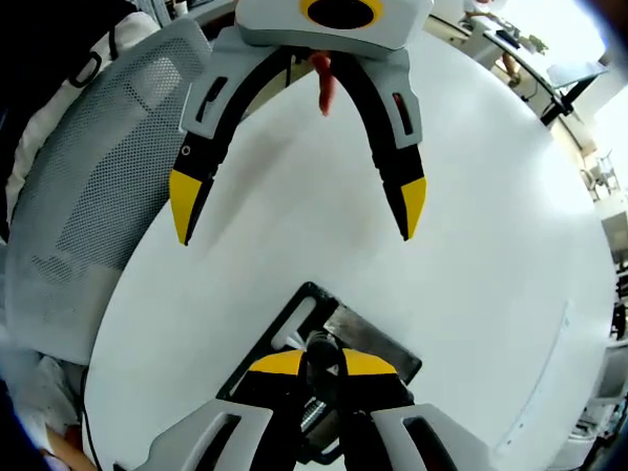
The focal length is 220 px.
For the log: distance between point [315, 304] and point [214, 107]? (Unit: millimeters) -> about 166 mm
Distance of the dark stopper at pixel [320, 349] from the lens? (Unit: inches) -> about 4.6 in
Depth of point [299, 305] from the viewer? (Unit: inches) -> about 7.3 in
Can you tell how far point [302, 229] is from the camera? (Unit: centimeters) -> about 20.3 cm
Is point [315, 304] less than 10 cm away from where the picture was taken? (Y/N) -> N
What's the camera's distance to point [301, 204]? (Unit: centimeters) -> about 20.9 cm
